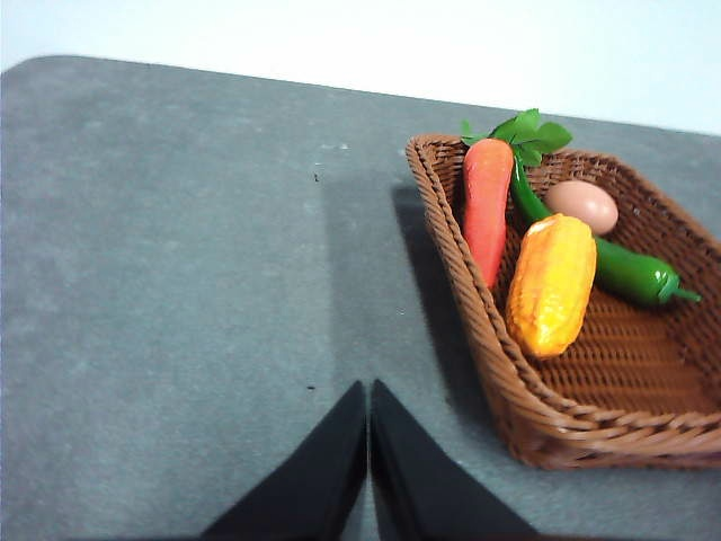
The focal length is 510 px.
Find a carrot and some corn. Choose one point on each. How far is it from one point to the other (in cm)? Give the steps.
Carrot: pixel (487, 205), depth ≈ 36.6 cm
Corn: pixel (551, 285), depth ≈ 28.3 cm
Offset across the image ≈ 5.7 cm
Depth offset = 36.6 - 28.3 = 8.3 cm
Distance = sqrt(offset across the image^2 + depth offset^2) = sqrt(5.7^2 + 8.3^2) = 10.1 cm
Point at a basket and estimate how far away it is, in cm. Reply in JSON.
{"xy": [586, 420], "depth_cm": 19.9}
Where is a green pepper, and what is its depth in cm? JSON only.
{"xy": [631, 272], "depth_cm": 34.5}
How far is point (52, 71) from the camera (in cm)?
59.9
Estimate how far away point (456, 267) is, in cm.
27.5
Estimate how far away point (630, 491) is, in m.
0.252
